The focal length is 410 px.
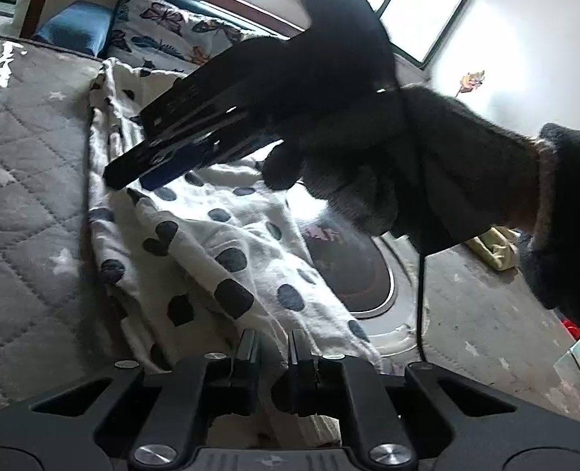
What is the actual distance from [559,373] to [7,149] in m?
0.711

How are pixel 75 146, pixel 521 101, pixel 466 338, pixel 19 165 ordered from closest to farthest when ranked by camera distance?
pixel 19 165 < pixel 75 146 < pixel 466 338 < pixel 521 101

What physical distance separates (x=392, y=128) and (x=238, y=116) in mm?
82

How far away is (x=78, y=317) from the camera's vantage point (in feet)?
0.643

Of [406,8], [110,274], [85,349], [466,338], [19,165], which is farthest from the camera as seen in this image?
[406,8]

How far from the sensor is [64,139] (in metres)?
0.323

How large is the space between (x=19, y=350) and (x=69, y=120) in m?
0.277

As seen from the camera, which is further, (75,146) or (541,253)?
(75,146)

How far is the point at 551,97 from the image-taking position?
83.50 inches

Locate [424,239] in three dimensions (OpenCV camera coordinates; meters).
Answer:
(0.074, 0.002, 0.214)

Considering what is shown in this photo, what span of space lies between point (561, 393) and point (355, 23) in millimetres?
518

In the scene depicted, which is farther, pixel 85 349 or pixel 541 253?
pixel 541 253

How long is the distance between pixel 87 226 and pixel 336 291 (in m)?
0.214

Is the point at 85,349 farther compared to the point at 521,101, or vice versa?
the point at 521,101

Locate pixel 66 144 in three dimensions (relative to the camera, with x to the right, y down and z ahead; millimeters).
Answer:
(-201, -84, 319)

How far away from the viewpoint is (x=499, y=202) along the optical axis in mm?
206

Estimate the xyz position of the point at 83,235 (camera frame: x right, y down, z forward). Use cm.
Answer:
(-13.9, -0.1, 24.7)

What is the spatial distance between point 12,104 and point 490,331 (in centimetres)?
60.3

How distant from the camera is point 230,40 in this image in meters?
1.737

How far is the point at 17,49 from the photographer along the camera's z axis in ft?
1.419

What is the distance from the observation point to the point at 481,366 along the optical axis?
14.77 inches

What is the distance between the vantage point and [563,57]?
6.700ft

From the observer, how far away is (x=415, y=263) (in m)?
0.497
